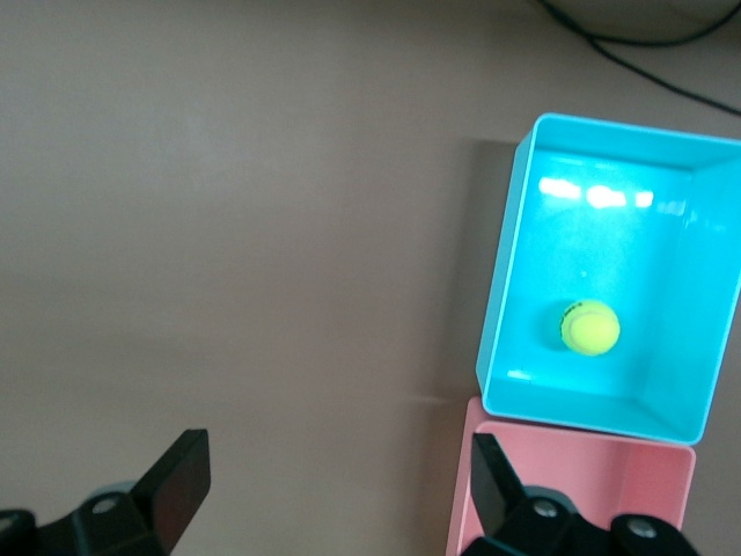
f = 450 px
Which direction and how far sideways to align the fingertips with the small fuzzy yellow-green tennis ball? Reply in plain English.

It's 261 millimeters right.

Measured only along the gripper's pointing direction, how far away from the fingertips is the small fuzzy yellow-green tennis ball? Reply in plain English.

About 338 millimeters along the axis.

